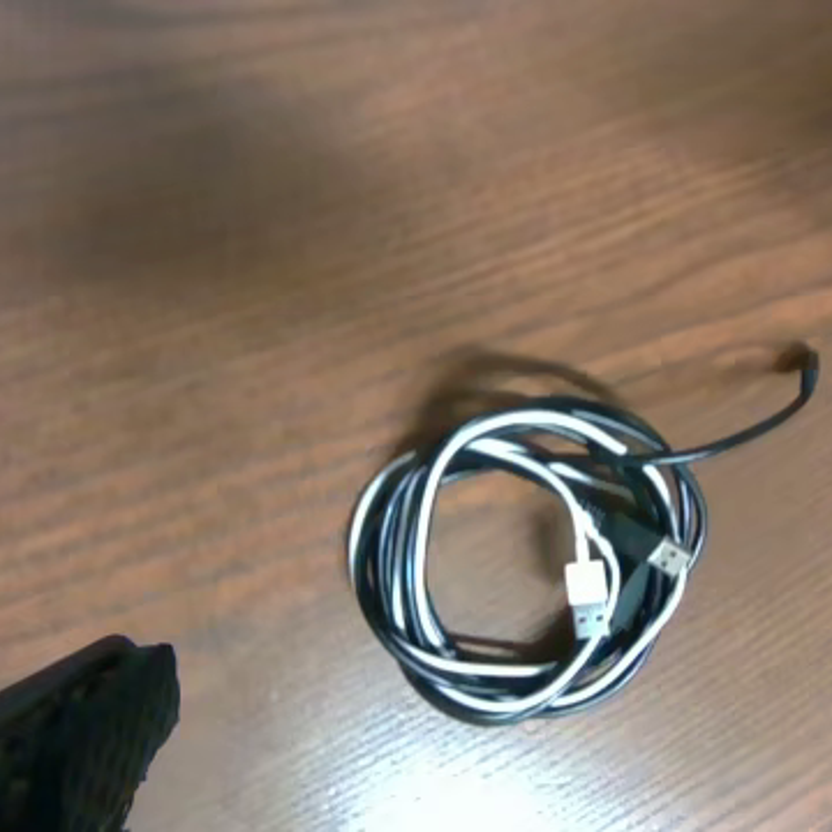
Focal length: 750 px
The off-center distance of the plug seen at (x=588, y=588) from the gripper centerline is 2.5 cm to the right.
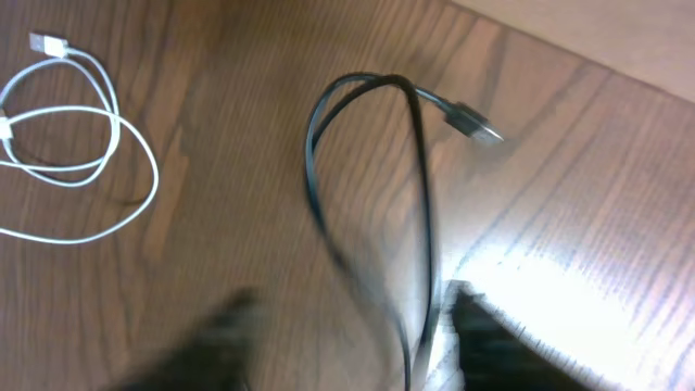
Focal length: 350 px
The off-center distance of the plug seen at (x=45, y=43) from the gripper centerline is 23.2 cm to the left.
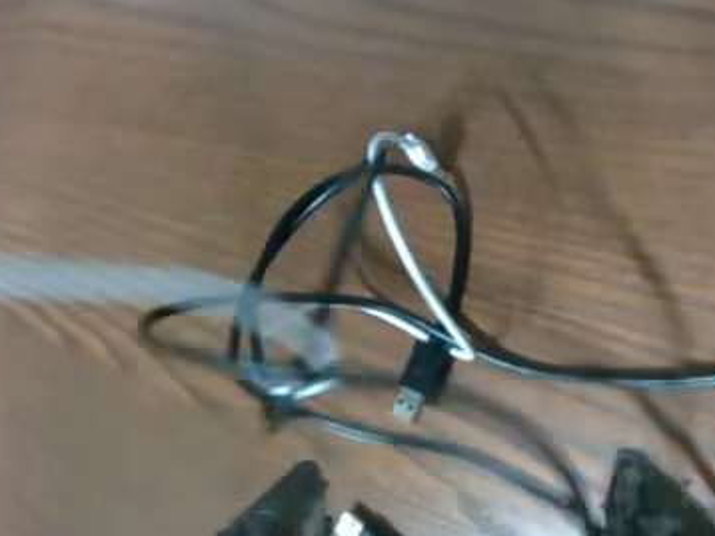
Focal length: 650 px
The off-center distance of the black plug seen at (x=428, y=365) from the gripper centerline is 1.1 cm to the left.
